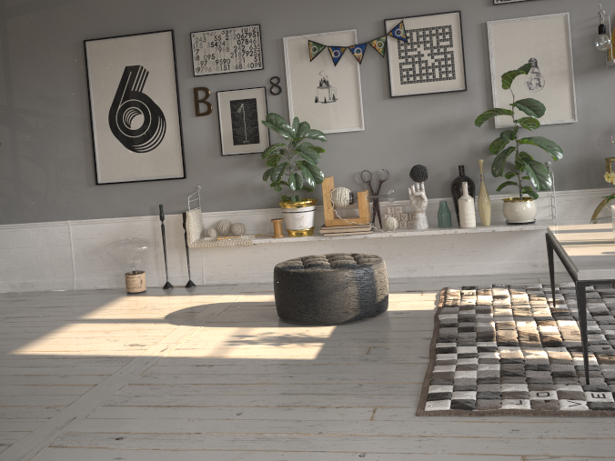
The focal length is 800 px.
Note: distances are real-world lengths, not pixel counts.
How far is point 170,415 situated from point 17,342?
2017 millimetres

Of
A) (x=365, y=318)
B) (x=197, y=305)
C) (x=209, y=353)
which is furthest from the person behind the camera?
(x=197, y=305)

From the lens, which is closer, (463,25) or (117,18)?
(463,25)

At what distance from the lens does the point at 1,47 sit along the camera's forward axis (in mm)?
6800

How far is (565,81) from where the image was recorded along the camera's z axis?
233 inches

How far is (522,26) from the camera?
5920 mm

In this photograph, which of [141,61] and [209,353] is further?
[141,61]

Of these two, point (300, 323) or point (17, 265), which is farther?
point (17, 265)

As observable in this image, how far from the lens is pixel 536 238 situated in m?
6.13

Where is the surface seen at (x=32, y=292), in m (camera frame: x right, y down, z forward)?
(-2.39, 0.54, 6.95)

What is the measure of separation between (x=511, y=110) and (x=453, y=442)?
11.5ft

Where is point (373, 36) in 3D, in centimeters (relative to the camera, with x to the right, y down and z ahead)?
(51, -150, 616)

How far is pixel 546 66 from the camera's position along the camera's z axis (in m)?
5.93

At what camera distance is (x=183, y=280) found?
673 centimetres

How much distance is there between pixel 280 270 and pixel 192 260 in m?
1.78

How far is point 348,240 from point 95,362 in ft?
8.20

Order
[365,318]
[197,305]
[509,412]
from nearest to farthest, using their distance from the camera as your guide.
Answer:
[509,412] < [365,318] < [197,305]

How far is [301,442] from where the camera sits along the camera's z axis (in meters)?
3.18

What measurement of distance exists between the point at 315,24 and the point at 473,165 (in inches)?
64.8

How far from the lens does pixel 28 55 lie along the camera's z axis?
6.76 meters

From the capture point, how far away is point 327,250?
646 cm

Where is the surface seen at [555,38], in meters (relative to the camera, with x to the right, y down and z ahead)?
(1.81, -1.41, 5.89)

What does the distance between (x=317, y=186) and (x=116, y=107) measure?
1823 millimetres
